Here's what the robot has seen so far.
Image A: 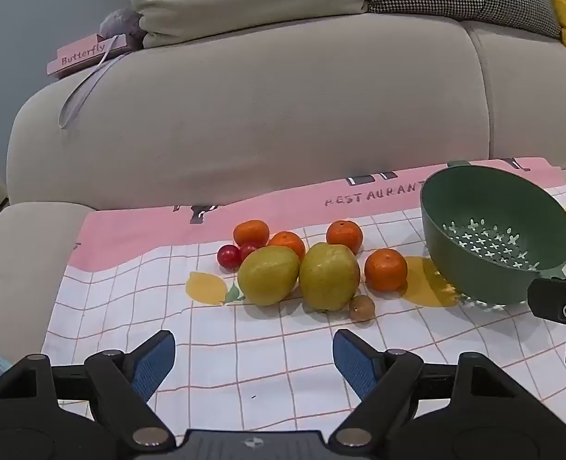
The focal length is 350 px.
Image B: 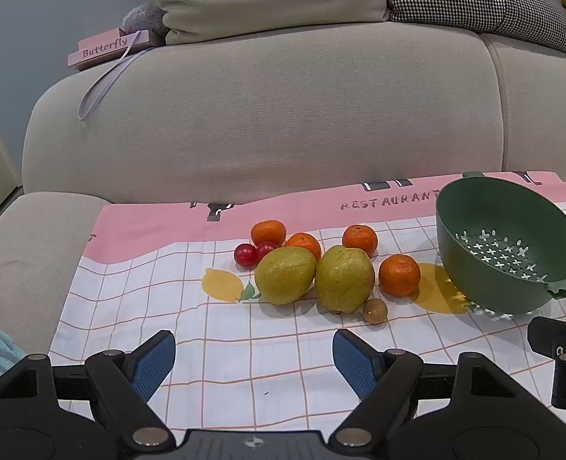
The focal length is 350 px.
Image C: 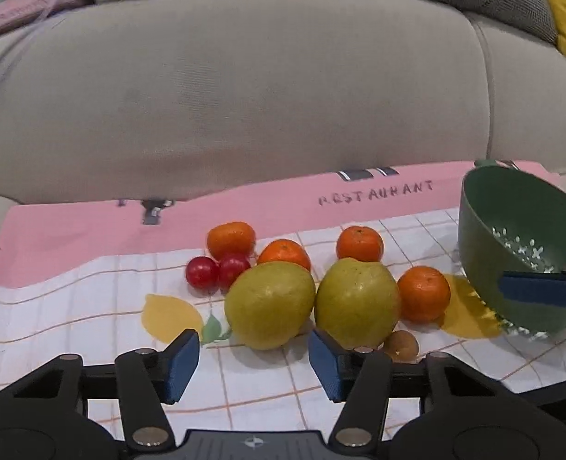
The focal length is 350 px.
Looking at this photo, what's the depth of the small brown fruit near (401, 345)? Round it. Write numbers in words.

Twenty-three centimetres.

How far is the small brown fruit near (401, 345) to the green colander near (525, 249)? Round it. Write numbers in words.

Twenty-four centimetres.

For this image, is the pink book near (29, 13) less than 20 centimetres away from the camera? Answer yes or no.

No.

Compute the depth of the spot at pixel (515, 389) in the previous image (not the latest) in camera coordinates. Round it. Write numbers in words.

Seven centimetres.

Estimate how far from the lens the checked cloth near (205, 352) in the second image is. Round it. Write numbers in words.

Thirty-three centimetres.

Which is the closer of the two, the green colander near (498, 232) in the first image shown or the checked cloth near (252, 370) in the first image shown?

The checked cloth.

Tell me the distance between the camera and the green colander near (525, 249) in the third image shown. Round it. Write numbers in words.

Thirty-four centimetres.

